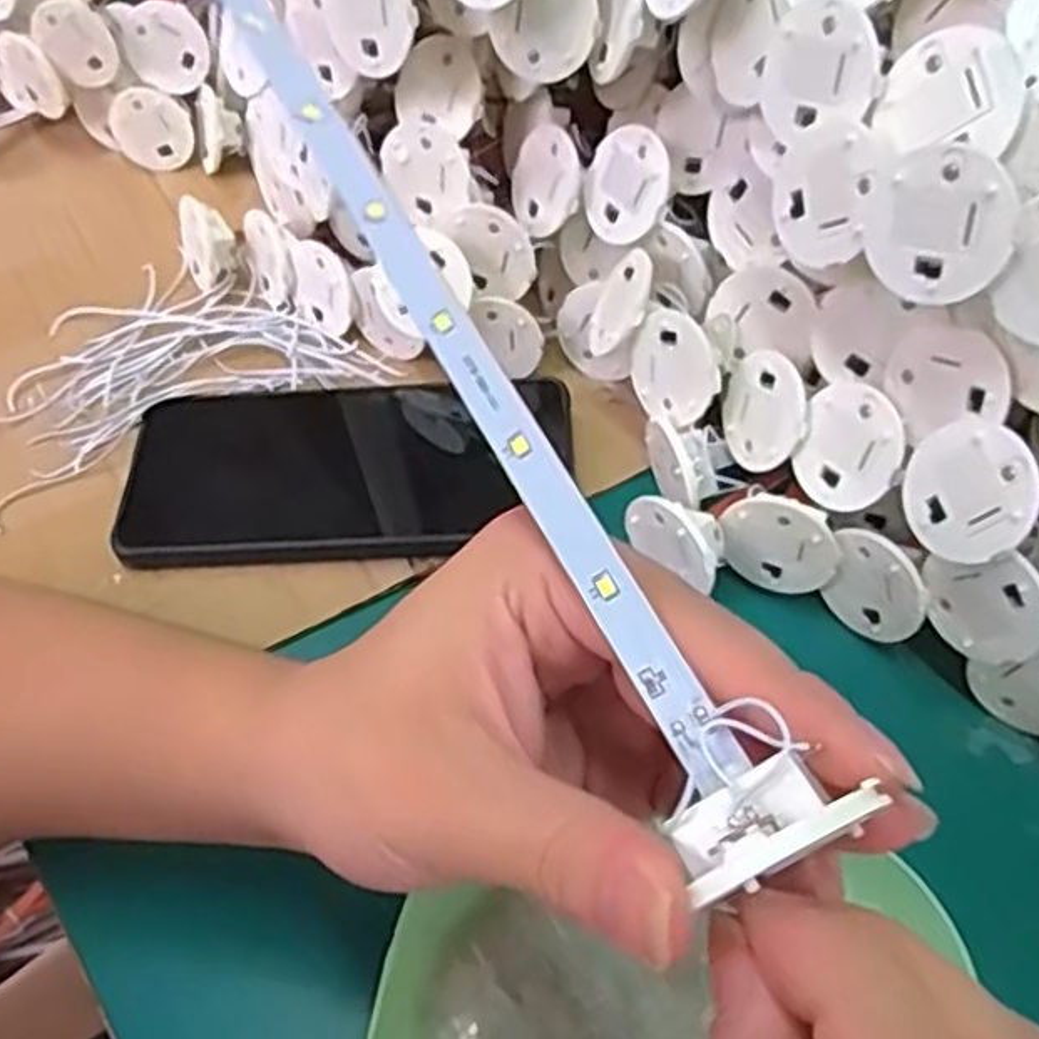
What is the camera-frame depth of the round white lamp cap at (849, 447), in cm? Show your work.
Edges: (848, 380), (848, 514)
Real span parallel to the image plane ≈ 4.1 cm
Span in the image = 514 - 380 = 134 px
Focal length ≈ 1010 px
Distance from the camera = focal length × real span / span in the image = 1010 × 4.1 / 134 = 30.9 cm
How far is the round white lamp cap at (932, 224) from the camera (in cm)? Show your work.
Edges: (941, 145), (941, 306)
Real span parallel to the image plane ≈ 4.1 cm
Span in the image = 306 - 145 = 161 px
Distance from the camera = focal length × real span / span in the image = 1010 × 4.1 / 161 = 25.7 cm
